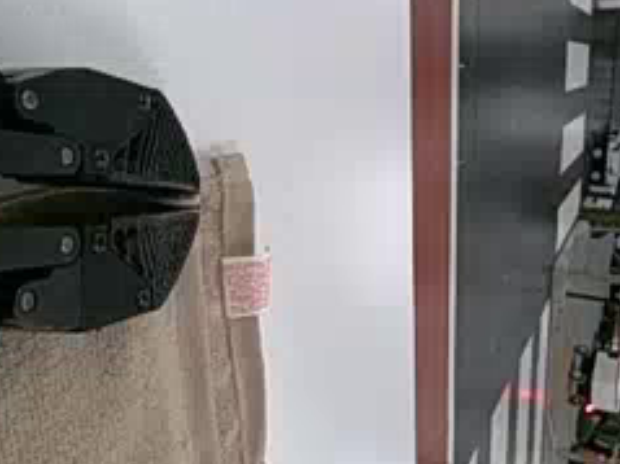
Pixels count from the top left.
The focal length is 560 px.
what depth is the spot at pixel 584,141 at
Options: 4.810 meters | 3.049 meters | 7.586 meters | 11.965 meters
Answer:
7.586 meters
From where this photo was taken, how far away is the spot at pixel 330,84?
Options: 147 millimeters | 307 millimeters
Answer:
307 millimeters
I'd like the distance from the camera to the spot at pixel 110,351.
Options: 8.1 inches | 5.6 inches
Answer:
8.1 inches
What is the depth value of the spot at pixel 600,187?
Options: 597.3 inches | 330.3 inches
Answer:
330.3 inches
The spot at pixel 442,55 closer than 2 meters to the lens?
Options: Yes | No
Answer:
No
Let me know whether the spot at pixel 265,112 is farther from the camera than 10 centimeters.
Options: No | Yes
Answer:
Yes
